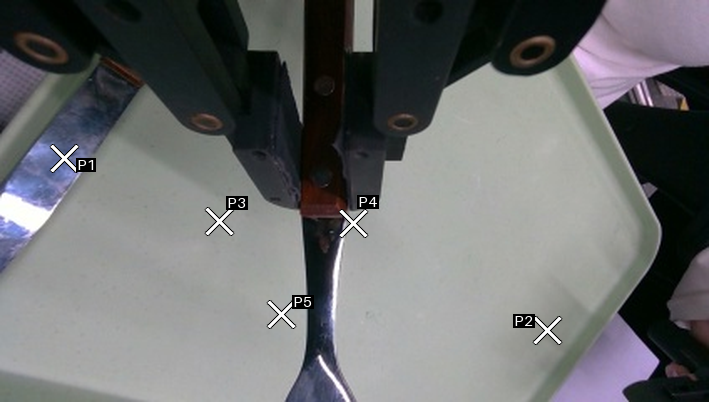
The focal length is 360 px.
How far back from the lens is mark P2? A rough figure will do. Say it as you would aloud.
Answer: twenty-nine centimetres
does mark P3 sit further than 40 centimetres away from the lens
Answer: no
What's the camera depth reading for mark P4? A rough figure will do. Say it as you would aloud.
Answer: eighteen centimetres
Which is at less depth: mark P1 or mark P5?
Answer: mark P1
